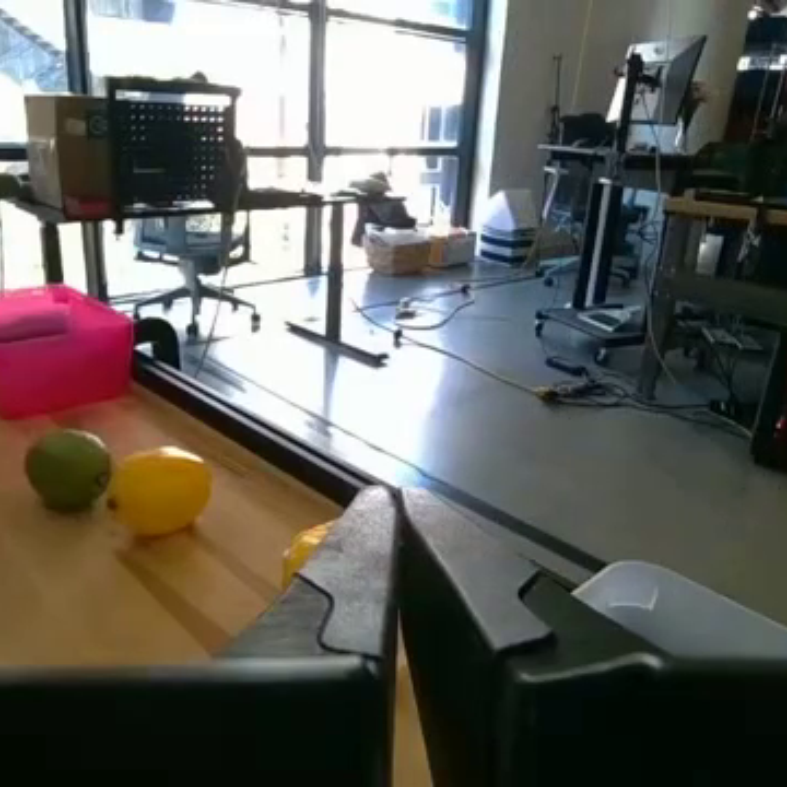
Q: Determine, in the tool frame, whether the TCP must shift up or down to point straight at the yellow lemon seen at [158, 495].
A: down
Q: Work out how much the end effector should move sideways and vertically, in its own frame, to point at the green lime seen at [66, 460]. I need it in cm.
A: left by 18.0 centimetres, then down by 13.4 centimetres
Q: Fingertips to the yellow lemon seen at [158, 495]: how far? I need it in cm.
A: 32.0 centimetres
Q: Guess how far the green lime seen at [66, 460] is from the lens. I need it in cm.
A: 43.5 centimetres
